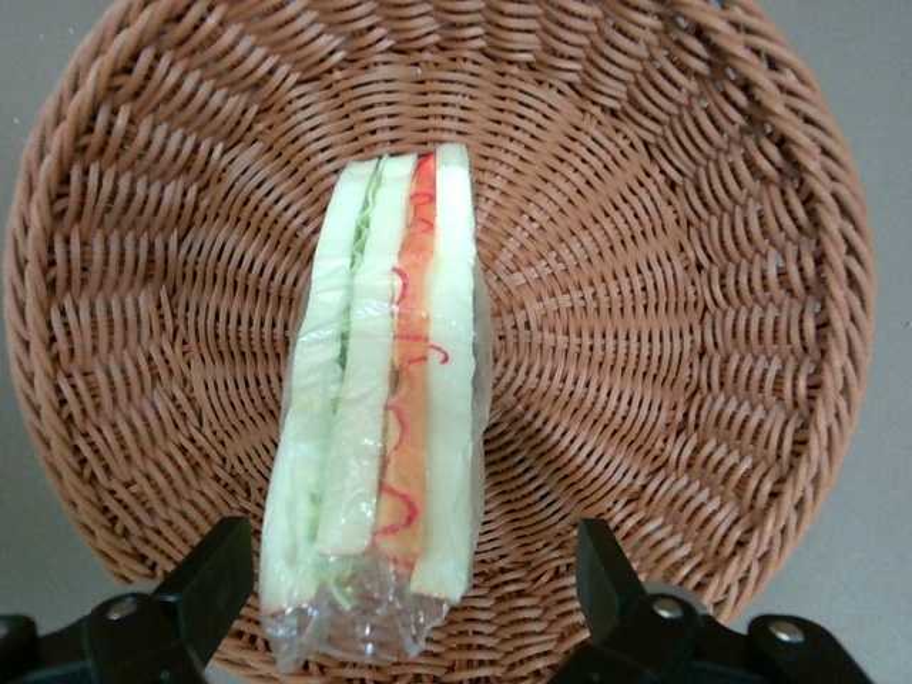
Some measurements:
the sandwich at (384, 401) from gripper fingertips: 0.046 meters
